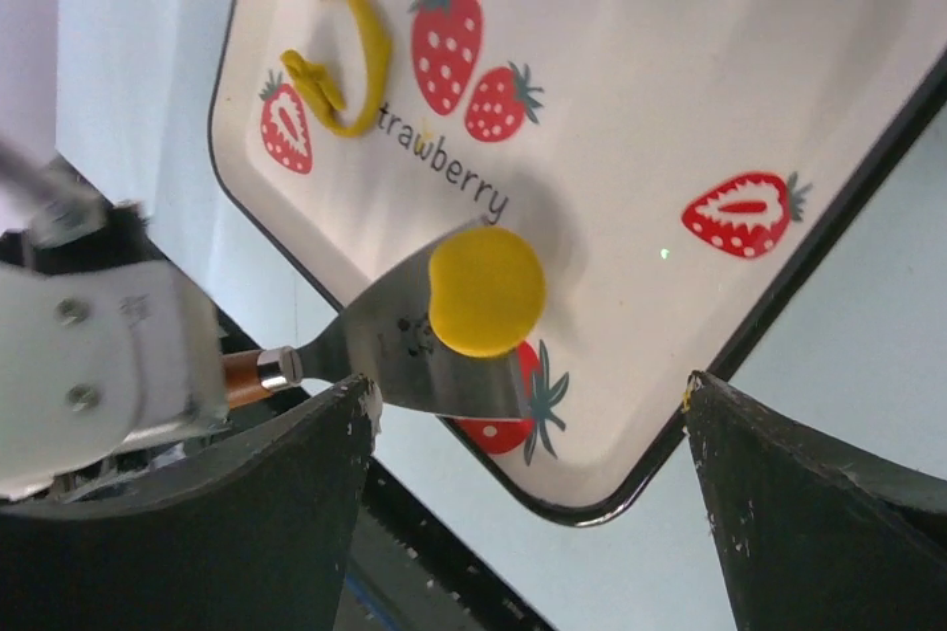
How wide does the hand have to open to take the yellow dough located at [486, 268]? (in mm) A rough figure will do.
46
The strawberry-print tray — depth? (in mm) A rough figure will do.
215
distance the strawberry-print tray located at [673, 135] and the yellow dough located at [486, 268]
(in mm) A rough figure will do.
88
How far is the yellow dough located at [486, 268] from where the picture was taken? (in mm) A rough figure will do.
227
